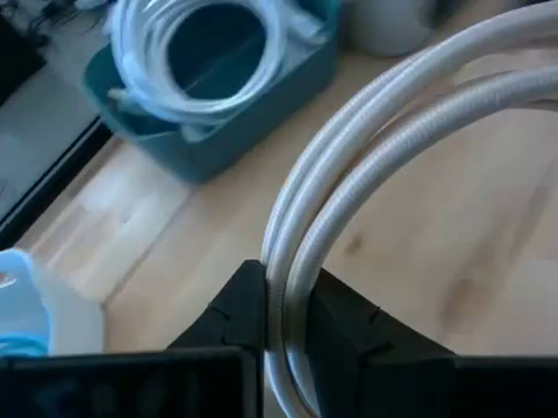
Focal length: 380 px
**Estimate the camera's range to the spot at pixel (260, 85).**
The camera is separated from the spot at pixel (260, 85) by 30 cm.

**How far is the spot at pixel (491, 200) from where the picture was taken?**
From the lens, the spot at pixel (491, 200) is about 25 cm away.

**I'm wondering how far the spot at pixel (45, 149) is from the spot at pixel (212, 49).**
From the spot at pixel (212, 49) to the spot at pixel (45, 149) it is 187 cm.

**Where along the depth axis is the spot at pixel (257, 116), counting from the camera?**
The range from the camera to the spot at pixel (257, 116) is 29 cm.

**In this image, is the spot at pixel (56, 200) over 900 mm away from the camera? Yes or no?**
No

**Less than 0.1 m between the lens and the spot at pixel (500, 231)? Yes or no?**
No

